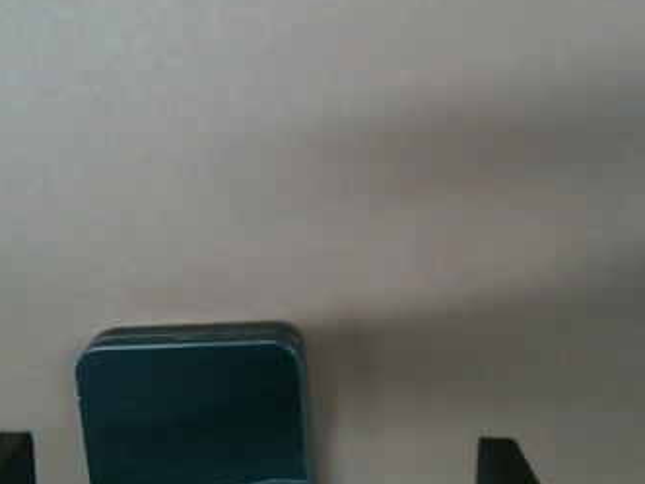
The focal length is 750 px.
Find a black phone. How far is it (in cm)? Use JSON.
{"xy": [201, 449], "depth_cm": 23.7}
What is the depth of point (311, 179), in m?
0.236
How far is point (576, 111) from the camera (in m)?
0.227
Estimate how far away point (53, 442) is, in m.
0.256
